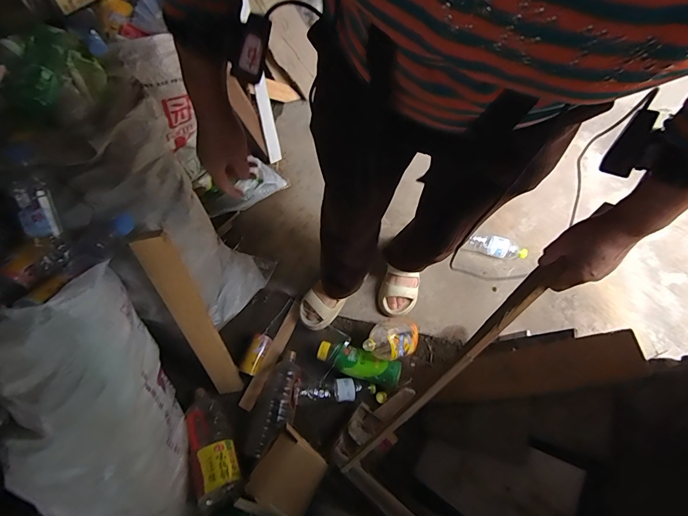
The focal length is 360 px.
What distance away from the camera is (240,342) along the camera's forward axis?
3.499 ft

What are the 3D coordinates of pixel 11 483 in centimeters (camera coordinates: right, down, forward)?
(-67.0, 45.4, 72.8)

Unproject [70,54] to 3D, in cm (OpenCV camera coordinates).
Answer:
(-52.2, -38.8, 68.9)

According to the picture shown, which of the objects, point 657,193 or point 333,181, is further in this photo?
point 333,181

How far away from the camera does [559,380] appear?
28.40 inches

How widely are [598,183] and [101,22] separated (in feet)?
4.869

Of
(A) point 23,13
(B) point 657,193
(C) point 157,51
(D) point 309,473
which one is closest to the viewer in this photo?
(B) point 657,193

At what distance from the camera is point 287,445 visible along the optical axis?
86.3 centimetres

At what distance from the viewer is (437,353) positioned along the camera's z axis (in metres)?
1.082

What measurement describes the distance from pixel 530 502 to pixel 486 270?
2.142 ft

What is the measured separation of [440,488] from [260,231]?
89.5 centimetres

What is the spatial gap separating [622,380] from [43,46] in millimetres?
1222

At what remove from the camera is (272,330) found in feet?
3.496

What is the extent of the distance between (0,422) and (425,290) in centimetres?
102.4

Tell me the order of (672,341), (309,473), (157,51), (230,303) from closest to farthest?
1. (157,51)
2. (309,473)
3. (230,303)
4. (672,341)

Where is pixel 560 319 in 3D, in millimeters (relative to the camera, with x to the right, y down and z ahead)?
(671, 190, 1117)

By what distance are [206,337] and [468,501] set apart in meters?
0.693

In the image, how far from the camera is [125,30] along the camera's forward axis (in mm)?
743

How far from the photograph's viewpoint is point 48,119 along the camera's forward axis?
65.4cm

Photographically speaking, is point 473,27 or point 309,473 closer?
point 473,27

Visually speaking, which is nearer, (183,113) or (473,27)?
(473,27)

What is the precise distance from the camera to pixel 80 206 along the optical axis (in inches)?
24.81

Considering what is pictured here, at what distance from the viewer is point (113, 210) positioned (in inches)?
25.77
